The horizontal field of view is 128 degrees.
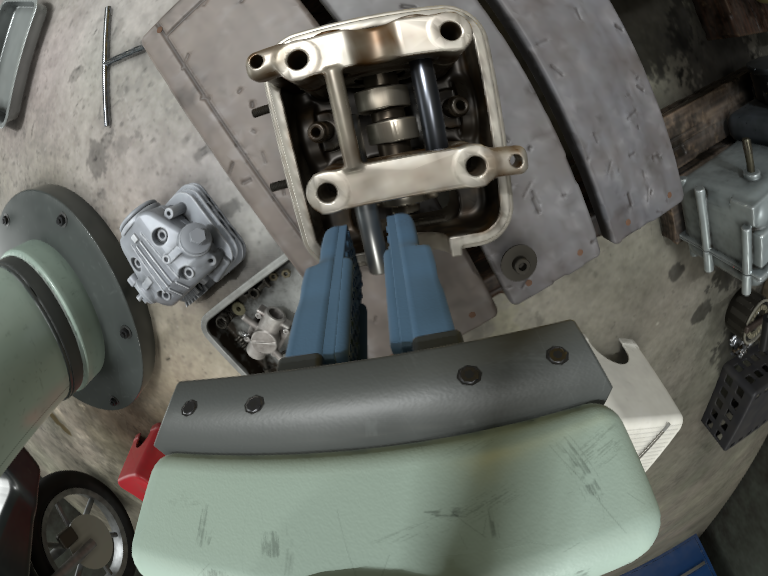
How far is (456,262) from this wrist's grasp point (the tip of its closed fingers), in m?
0.107

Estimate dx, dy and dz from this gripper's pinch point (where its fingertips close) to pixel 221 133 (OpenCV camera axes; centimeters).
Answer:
(-10.8, -8.9, 5.2)

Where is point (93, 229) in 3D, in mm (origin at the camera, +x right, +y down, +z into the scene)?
(-444, -90, 389)

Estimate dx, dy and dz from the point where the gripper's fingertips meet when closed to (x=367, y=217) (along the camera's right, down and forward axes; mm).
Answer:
(-2, -11, -11)

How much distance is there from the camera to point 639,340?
1.636 ft

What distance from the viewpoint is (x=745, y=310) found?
41.8cm

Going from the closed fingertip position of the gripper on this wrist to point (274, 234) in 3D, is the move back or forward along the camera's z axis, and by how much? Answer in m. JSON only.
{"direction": "forward", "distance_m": 0.083}

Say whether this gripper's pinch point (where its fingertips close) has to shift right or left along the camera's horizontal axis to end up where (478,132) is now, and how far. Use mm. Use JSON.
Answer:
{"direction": "right", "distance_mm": 56}

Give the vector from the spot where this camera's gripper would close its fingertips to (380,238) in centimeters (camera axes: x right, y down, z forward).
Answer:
(0.3, -0.3, -0.6)

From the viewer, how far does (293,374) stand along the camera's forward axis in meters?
0.069

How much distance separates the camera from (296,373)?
0.228ft

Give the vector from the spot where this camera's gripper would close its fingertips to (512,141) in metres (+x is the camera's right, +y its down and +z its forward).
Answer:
(0.091, -0.080, 0.053)

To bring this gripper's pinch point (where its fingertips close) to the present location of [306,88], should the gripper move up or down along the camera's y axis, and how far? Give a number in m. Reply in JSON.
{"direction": "up", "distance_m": 0.067}

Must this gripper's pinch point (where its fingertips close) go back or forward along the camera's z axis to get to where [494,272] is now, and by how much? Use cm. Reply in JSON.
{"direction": "forward", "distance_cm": 10.2}

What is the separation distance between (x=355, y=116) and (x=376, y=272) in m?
0.067

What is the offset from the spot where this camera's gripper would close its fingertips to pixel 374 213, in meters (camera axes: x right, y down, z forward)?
(0.001, -0.013, -0.011)

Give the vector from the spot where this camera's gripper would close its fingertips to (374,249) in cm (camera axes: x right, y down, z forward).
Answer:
(0.1, 0.2, -0.5)

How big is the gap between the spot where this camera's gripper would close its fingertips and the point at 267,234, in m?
0.320
